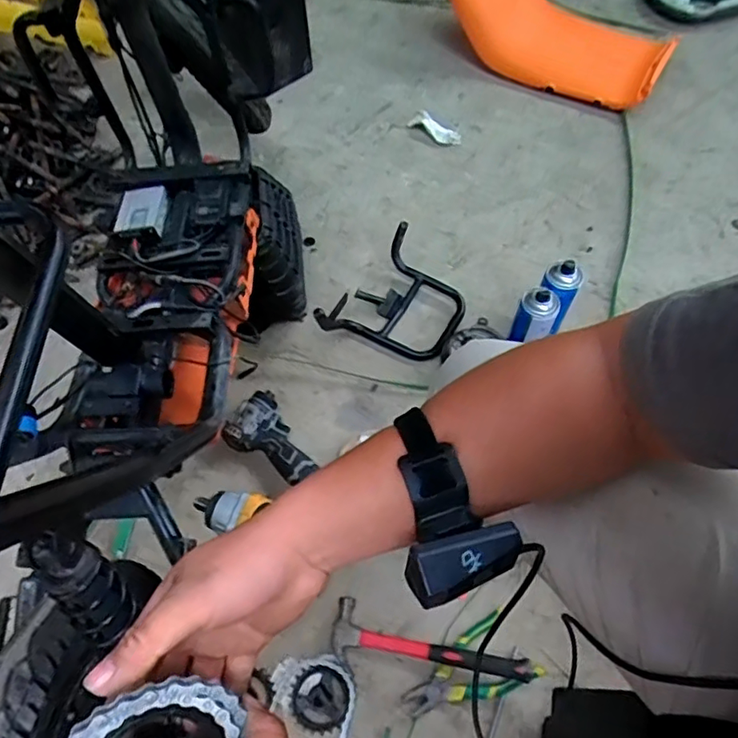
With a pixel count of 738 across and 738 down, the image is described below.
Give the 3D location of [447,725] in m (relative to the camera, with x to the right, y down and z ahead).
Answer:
(0.105, 0.478, 0.752)

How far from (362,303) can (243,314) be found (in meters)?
0.277

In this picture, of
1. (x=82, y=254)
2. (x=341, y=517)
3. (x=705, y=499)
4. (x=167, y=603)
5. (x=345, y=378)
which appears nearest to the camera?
(x=167, y=603)

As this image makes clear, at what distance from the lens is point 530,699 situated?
0.767 meters

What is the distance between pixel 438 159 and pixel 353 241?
23.8 cm

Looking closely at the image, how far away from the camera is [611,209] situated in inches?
42.08

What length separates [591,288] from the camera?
103.5cm

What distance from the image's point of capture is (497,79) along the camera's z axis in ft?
3.555

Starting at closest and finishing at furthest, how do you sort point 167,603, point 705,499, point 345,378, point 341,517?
1. point 167,603
2. point 341,517
3. point 705,499
4. point 345,378

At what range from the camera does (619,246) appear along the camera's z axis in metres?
1.052

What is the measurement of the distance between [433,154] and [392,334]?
379 millimetres

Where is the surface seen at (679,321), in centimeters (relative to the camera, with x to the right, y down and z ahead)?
(17.2, -2.6, 31.1)

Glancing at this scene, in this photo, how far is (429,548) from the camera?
0.331m

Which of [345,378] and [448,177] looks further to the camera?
[448,177]

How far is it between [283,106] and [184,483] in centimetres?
78.4

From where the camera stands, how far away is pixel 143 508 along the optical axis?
64.3 centimetres

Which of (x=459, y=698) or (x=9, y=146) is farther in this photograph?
(x=9, y=146)

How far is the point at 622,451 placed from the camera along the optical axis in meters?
0.353

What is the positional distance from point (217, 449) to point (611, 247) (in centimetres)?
80.2

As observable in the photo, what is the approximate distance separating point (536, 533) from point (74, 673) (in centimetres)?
42.0

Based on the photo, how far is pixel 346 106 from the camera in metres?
1.146

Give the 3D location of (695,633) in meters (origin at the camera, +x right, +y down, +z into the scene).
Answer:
(0.230, 0.186, 0.395)

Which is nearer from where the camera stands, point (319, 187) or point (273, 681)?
point (273, 681)
